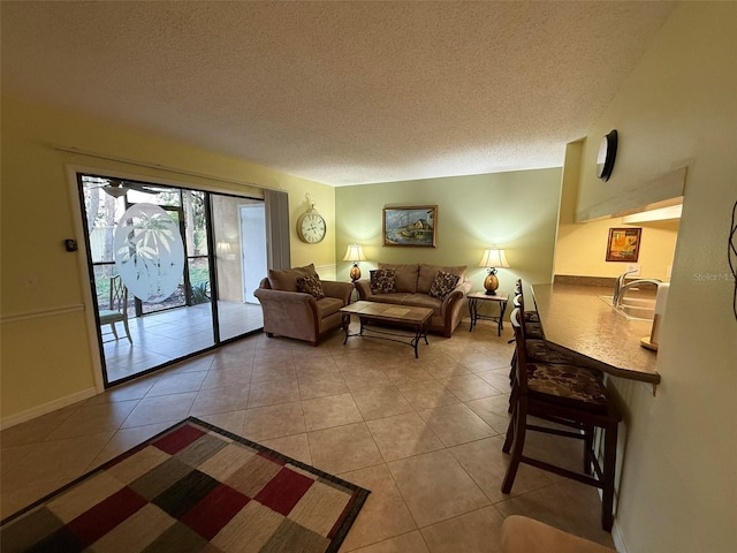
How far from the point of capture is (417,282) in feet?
15.3

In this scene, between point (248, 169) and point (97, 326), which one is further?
point (248, 169)

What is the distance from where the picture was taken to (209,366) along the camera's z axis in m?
3.12

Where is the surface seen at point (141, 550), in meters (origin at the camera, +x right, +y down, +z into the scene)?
(-1.04, 1.25, 1.30)

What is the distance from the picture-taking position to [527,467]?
1795 mm

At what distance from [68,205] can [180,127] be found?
110 centimetres

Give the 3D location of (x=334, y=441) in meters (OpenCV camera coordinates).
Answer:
(-0.24, 1.16, 1.99)

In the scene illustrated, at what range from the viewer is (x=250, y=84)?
1861 mm

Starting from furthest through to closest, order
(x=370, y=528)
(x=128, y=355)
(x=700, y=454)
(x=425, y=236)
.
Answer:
(x=425, y=236)
(x=128, y=355)
(x=370, y=528)
(x=700, y=454)

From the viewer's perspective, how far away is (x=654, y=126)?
54.2 inches

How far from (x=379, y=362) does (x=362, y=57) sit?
277cm

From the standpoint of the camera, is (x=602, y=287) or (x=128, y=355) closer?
(x=602, y=287)

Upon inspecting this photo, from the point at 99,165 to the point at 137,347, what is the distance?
2136 mm

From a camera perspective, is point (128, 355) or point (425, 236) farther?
point (425, 236)

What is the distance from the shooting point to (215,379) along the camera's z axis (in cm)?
284

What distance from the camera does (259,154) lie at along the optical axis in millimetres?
3438

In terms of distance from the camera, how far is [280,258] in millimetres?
4324

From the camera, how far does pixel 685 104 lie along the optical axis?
1102 millimetres

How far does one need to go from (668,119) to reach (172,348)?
15.3ft

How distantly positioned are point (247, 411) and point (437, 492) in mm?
1563

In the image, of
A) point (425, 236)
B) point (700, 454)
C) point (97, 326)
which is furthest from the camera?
point (425, 236)

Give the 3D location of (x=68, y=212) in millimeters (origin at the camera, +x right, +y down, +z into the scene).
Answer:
(-2460, -524, 2332)

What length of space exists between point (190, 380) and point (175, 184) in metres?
2.05
